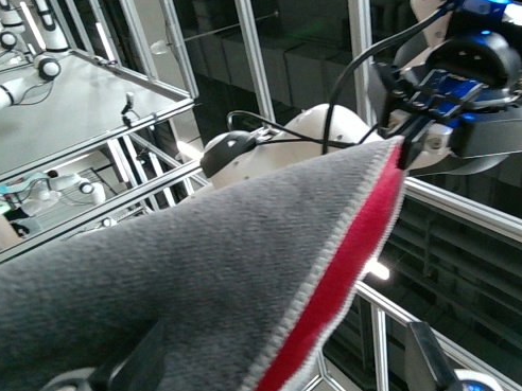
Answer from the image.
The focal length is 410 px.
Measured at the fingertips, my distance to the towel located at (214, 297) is 4 cm.
